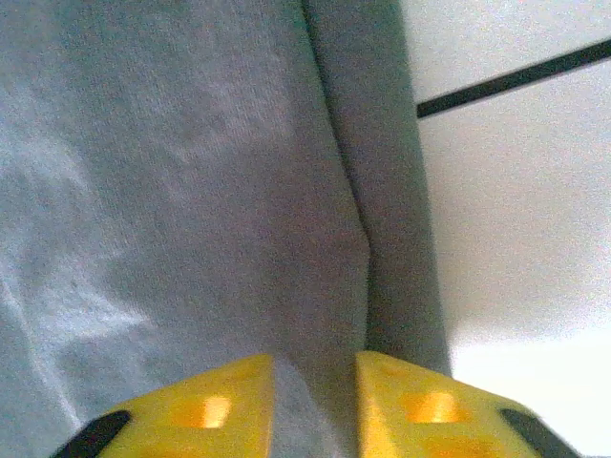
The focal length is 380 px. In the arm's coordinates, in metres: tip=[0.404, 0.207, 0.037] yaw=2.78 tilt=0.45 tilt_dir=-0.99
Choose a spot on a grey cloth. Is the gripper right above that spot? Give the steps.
Grey cloth: at (187, 226)
Where the gripper would land: (331, 345)
Gap right in the image ≈ -0.041 m
Gap up in the image ≈ 0.033 m
Image right, in the arm's axes = (cos(yaw), sin(yaw)) = (cos(2.78), sin(2.78)) = (-0.935, 0.354)
Image up, in the arm's axes = (-sin(yaw), cos(yaw)) = (-0.354, -0.935)
Move = gap right * image right + gap up * image up = -0.041 * (-0.935, 0.354) + 0.033 * (-0.354, -0.935) = (0.027, -0.045) m
New position = tip + move = (0.404, 0.207) + (0.027, -0.045) = (0.431, 0.162) m
Distance to move = sqrt(0.027^2 + (-0.045)^2) = 0.052 m
Lined up (within 0.02 m)? 0.052 >= 0.02, so no
